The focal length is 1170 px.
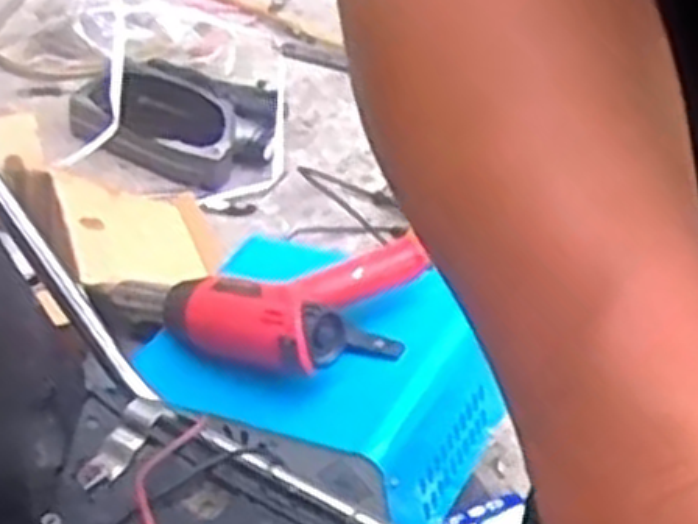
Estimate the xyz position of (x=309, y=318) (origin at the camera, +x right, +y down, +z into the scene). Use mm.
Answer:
(-30, 43, 889)

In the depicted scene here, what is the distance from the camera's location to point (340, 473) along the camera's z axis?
2.958 ft

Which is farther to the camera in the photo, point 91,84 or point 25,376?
point 91,84

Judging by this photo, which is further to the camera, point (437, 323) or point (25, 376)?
point (437, 323)

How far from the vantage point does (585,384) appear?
0.235 m

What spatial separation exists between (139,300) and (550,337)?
33.14 inches

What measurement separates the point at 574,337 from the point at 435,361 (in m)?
0.702

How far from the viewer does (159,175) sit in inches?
55.61

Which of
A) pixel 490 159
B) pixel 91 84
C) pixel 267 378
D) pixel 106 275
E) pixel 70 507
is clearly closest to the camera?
pixel 490 159

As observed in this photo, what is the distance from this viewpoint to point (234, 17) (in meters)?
1.639

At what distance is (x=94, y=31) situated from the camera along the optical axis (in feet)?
4.916

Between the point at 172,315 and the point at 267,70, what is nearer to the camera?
the point at 172,315

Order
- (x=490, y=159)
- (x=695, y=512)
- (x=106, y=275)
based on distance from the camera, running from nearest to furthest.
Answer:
1. (x=695, y=512)
2. (x=490, y=159)
3. (x=106, y=275)

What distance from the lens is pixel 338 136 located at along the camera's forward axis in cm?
150.1

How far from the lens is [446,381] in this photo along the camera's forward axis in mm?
950

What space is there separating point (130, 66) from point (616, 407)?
4.258 feet

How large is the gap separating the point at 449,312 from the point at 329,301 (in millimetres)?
104

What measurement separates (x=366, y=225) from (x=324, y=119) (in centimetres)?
20.9

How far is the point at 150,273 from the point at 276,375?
300 millimetres

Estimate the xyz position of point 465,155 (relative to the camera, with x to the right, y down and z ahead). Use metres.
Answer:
(0.027, -0.025, 0.270)

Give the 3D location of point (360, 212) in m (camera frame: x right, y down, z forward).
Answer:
(0.014, -0.059, 1.397)

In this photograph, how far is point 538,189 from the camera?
25.7 centimetres

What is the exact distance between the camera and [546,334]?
24.4 cm
